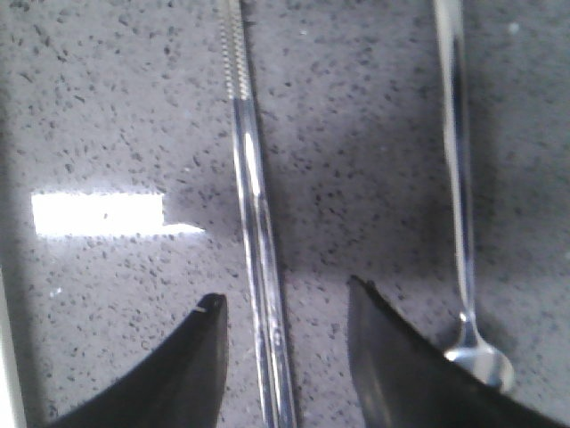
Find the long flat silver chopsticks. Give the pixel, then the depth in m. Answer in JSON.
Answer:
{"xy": [253, 223], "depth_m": 0.162}

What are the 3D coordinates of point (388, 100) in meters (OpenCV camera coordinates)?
(0.037, -0.036, 0.154)

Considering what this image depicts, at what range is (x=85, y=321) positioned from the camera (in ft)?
0.560

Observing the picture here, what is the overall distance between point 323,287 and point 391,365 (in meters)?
0.088

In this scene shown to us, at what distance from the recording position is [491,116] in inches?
6.12

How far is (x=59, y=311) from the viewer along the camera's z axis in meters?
0.170

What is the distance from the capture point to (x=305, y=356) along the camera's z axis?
0.175 m

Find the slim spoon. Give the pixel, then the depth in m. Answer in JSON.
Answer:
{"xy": [462, 204], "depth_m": 0.162}

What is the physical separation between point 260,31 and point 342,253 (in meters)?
0.084

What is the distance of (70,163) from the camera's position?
0.518ft

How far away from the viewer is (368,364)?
97 mm

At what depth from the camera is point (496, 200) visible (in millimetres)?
162

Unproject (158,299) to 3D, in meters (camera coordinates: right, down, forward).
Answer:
(-0.047, 0.037, 0.169)

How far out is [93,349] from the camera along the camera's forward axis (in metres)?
0.173

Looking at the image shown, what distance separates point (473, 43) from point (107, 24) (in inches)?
4.87

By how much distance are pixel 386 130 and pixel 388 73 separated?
0.064 ft

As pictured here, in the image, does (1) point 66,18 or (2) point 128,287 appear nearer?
(1) point 66,18

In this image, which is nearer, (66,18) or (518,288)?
(66,18)
